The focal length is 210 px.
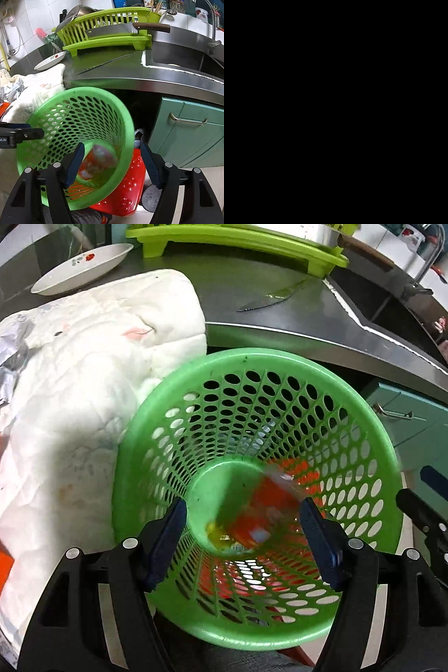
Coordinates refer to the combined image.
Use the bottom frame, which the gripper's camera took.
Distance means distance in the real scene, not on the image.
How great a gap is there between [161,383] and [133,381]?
0.025 m

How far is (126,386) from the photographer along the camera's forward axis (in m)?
0.141

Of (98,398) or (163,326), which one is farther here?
(163,326)

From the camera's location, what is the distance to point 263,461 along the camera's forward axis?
1.292 feet

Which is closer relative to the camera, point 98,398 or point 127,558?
point 127,558

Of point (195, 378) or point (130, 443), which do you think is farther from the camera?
point (195, 378)

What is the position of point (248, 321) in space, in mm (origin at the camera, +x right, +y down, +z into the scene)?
(21, -123, 179)

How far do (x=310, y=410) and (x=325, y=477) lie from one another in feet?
0.328

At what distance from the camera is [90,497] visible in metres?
0.102

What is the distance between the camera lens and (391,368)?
20.6cm

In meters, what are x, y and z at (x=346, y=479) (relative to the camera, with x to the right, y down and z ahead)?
(0.162, 0.043, 0.249)

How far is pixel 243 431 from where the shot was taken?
0.315 meters

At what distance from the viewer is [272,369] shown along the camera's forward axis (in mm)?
205

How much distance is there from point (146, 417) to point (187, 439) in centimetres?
9.7

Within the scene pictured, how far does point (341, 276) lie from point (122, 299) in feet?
2.150

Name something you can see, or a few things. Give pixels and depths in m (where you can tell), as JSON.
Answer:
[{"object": "steel counter", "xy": [275, 306], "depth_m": 0.197}, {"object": "blurred orange wrapper", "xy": [261, 510]}, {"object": "green perforated basket", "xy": [372, 465], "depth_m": 0.203}, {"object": "white cloth", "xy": [79, 396], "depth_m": 0.113}, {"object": "white dish", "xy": [82, 268]}]

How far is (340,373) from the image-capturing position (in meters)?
0.240

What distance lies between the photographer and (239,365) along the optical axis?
19.5 centimetres
